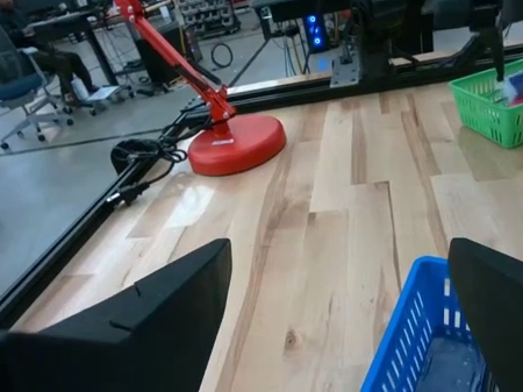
Q1. Distance from the jaw tips to the blue basket @ (427,318) along the approach axis, in mm? A rough figure will do.
A1. 101mm

Q2. How far to the side of the end effector does the blue basket @ (427,318) lie, in mm? A rough figure will do.
A2. Right by 66mm

Q3. In the wrist-mounted camera's picture, how far above or below the tool's aim does the blue basket @ (427,318) appear, in mm? A rough figure will do.
A3. Down by 107mm

